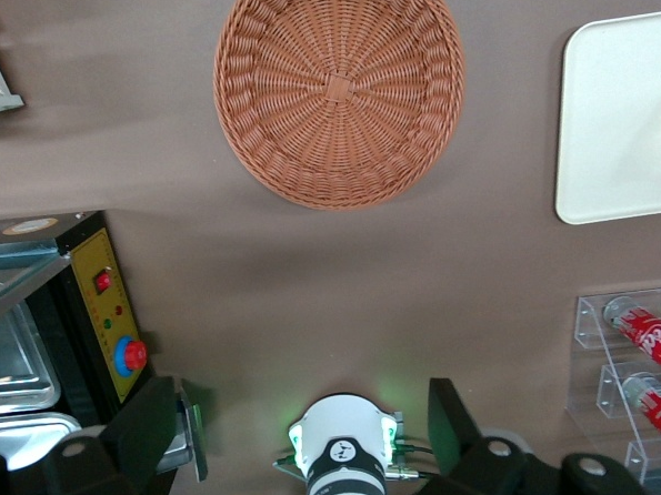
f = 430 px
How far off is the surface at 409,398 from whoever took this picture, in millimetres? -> 748 millimetres
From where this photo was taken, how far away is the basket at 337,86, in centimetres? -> 54.1 centimetres
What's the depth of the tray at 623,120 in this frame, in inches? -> 22.5 inches
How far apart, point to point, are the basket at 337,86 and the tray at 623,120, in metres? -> 0.391 metres
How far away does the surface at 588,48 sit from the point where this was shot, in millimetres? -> 537 millimetres
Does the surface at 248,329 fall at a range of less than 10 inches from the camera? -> no
